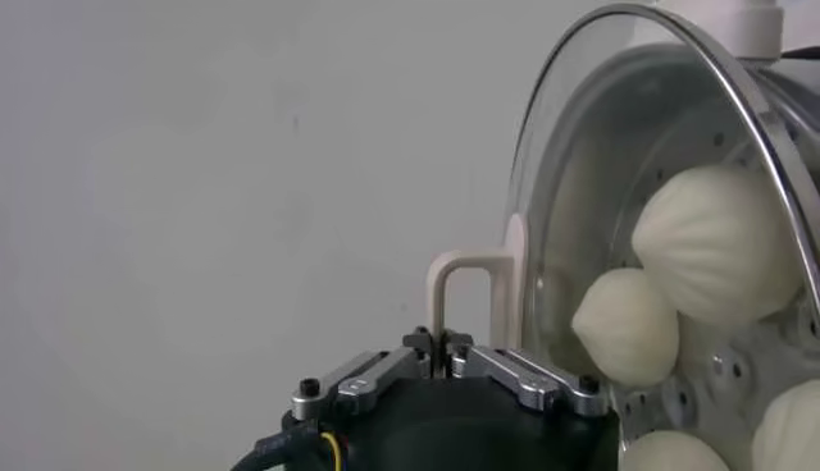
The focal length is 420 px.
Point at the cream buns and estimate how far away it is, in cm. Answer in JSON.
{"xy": [718, 242], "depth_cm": 18.1}
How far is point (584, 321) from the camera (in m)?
0.289
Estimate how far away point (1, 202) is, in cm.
51.7
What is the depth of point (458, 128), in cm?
51.4
